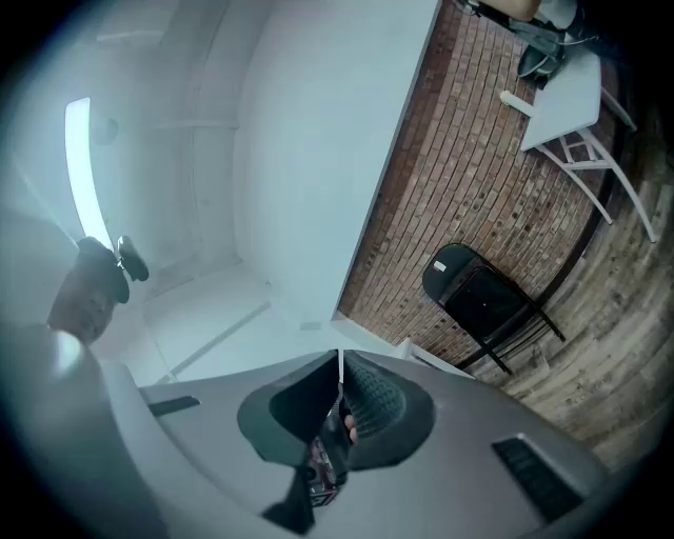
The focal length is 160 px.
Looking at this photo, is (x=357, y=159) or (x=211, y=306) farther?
(x=211, y=306)

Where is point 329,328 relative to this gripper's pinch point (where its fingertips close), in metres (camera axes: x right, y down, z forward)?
(-0.123, 0.534, 1.446)

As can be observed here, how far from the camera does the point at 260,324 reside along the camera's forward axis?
1445mm

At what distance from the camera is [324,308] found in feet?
5.062

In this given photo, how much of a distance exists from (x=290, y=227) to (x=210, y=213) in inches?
42.84

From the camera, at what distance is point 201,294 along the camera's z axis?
4.874 feet

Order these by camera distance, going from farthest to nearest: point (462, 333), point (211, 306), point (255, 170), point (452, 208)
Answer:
point (211, 306), point (255, 170), point (462, 333), point (452, 208)

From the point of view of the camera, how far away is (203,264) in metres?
1.643

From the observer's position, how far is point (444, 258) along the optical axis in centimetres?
87.7

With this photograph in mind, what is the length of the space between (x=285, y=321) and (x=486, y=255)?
1760 millimetres

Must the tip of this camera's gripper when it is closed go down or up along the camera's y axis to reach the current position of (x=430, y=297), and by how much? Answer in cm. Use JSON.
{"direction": "down", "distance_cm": 13.2}

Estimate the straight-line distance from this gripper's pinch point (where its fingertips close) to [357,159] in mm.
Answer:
1009

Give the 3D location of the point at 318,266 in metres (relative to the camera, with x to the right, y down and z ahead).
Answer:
(-0.199, -0.038, 1.336)

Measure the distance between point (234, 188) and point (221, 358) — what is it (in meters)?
1.786

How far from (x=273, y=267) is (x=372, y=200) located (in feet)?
4.318

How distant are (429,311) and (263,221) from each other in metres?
1.720

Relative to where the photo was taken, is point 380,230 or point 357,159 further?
point 380,230

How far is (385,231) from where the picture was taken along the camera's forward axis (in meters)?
1.066

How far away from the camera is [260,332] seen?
4.552 ft

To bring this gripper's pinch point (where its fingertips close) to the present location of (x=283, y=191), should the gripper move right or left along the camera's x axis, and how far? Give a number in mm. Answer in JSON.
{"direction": "left", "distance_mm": 473}

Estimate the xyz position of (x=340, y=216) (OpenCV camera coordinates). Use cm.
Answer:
(-0.8, -37.1, 103.3)

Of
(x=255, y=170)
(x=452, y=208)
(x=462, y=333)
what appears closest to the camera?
(x=452, y=208)

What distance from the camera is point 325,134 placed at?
2.701 ft

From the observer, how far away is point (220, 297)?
153.3cm

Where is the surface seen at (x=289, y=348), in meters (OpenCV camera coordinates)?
(-0.485, 0.714, 1.330)

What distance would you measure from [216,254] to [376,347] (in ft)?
7.327

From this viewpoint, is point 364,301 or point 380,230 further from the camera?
point 364,301
